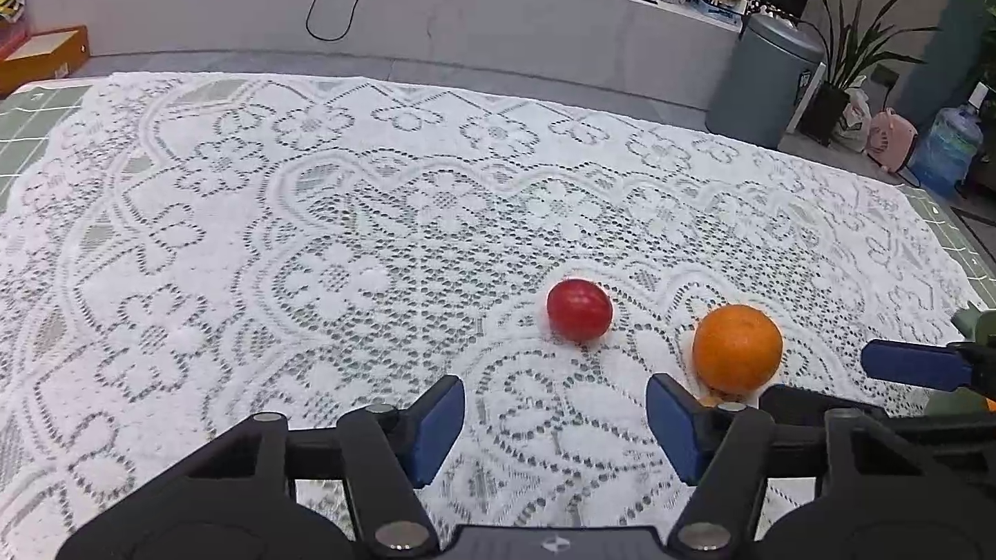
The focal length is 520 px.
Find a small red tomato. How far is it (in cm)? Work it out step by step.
Position in the image: (581, 311)
Opposite edges: (548, 316), (610, 302)
Size in pixels = √((610 - 548)² + (316 - 302)²) = 64 px
Actual size ≈ 3.1 cm
Distance = focal length · actual size / size in pixels = 520 · 3.1 / 64 = 25.2 cm
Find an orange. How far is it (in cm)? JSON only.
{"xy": [738, 345], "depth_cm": 23.6}
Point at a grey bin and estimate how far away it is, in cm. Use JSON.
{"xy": [773, 65], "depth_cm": 130.3}
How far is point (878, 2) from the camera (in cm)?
159.8
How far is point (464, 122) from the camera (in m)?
0.384
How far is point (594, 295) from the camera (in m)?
0.249
